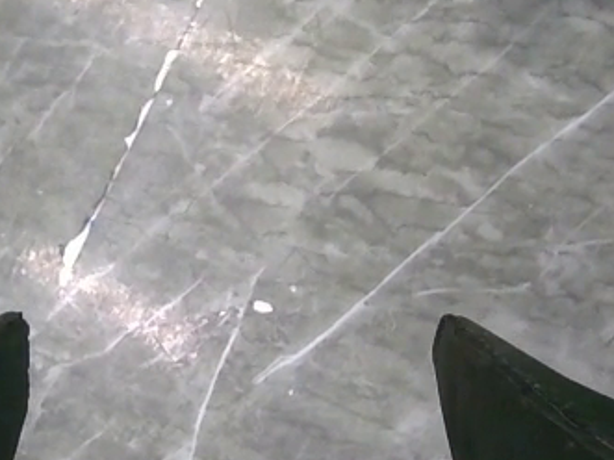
How far into the scene is the point at (15, 299), counting from the camera? Reply in plain English.
32.0 centimeters from the camera.
Say the depth of the point at (210, 4). Reply in plain English.
31.1 centimeters, roughly.
How far would I have to move to get from the point at (477, 208) to the point at (588, 97) in a straight line? Reply in plain English.
It's about 6.2 centimeters.
distance from camera to the point at (344, 325)? Reply in plain English.
Estimated at 30.7 centimeters.
Is the point at (518, 143) in excess of 20 centimeters from the lens? Return a boolean.
true
the depth at the point at (477, 208)? Reply in plain English.
Roughly 30.2 centimeters from the viewpoint.
Work out how far the point at (518, 143) is from the point at (344, 325). Reply in plain English.
About 10.2 centimeters, straight-line.
